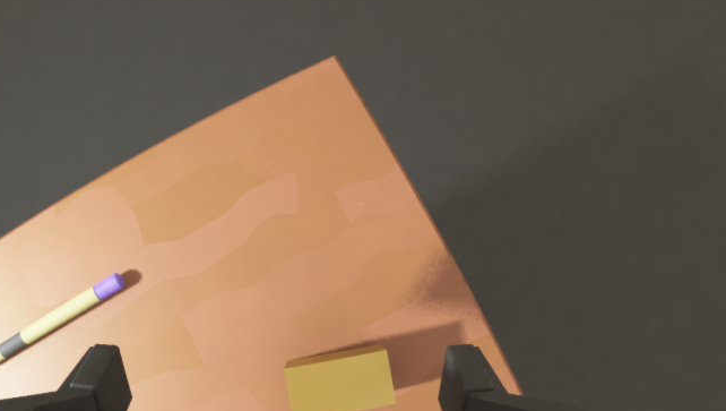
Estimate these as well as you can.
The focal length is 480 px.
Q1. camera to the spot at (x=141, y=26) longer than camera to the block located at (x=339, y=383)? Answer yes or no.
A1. Yes.

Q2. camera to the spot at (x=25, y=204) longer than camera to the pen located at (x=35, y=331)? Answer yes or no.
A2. Yes.

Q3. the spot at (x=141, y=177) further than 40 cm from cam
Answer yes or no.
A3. No.

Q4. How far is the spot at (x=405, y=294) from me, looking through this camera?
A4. 22.6 cm.

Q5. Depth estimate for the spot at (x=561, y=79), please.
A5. 124.8 cm.

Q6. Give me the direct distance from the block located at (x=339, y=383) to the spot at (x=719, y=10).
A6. 201.9 cm.

